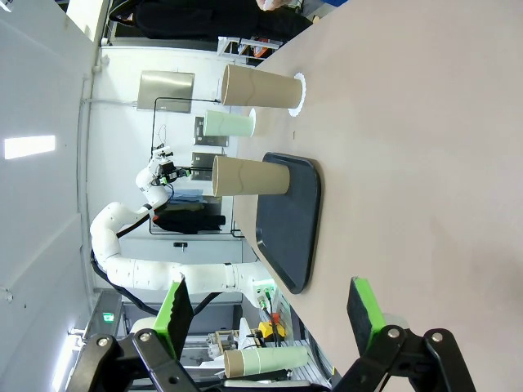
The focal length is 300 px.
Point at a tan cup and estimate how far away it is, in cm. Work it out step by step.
Pixel: (237, 175)
Opposite edges: (250, 160), (250, 193)
Apparent size = 193 - 160 = 33 px
Real size ≈ 7.0 cm
Distance = focal length · real size / apparent size = 300 · 7.0 / 33 = 63.6 cm
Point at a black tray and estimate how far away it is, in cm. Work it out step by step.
Pixel: (286, 216)
Opposite edges: (280, 278), (294, 156)
Apparent size = √((294 - 280)² + (278 - 156)²) = 123 px
Real size ≈ 26.4 cm
Distance = focal length · real size / apparent size = 300 · 26.4 / 123 = 64.4 cm
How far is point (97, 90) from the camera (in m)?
3.533
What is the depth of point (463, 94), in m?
0.220
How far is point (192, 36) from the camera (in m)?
2.183
